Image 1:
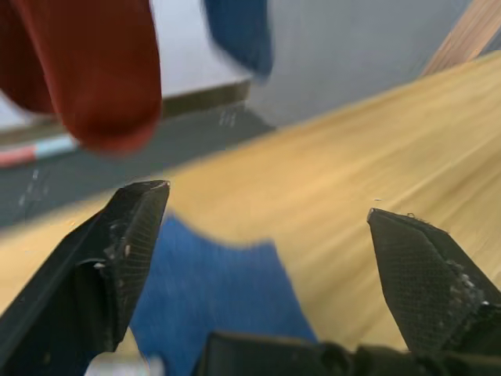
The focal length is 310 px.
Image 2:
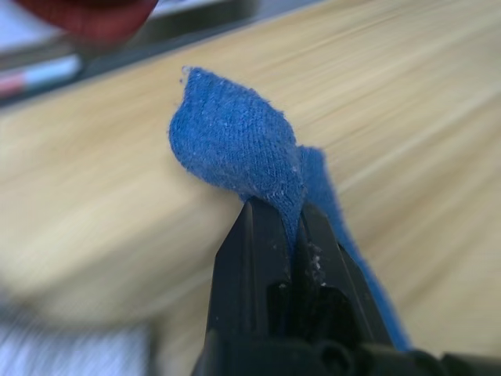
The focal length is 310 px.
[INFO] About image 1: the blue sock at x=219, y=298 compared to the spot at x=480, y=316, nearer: spot at x=480, y=316
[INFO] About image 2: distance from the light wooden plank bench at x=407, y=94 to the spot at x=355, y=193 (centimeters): 8
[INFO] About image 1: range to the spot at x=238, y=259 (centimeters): 19
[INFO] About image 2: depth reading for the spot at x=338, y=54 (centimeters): 19
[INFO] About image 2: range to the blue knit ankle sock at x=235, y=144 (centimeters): 9
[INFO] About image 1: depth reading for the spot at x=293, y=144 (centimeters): 27
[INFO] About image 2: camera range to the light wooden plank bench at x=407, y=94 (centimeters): 18
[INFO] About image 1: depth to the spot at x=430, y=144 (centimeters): 28
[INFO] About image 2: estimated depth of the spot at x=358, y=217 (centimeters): 14
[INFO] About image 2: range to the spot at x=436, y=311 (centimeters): 12
